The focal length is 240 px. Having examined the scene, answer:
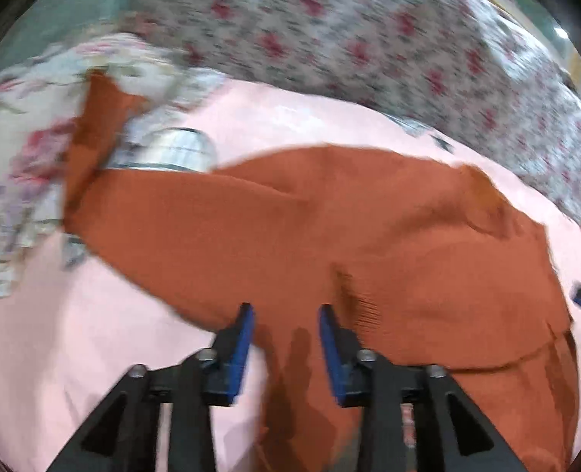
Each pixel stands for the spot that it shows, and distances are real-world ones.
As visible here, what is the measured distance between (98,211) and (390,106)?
1.395 feet

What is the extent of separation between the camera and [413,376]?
0.066 metres

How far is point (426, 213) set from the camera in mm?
205

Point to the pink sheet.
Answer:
(80,337)

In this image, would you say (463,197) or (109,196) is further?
(463,197)

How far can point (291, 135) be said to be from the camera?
0.845ft

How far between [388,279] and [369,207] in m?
0.072

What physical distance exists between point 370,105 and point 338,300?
0.332 metres

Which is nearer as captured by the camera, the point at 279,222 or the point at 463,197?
the point at 279,222

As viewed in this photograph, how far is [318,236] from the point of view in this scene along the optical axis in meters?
0.184

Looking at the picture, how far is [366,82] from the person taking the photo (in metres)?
0.304

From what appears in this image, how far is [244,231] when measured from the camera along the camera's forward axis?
0.172 meters

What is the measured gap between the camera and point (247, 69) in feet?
1.029

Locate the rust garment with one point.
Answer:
(329, 230)

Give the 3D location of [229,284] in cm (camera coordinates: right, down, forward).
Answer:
(-4.0, 3.2, 15.0)

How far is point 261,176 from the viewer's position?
20.4 centimetres

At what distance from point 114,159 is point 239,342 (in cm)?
26.9

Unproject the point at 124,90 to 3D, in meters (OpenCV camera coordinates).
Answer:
(-0.208, -0.190, 0.202)
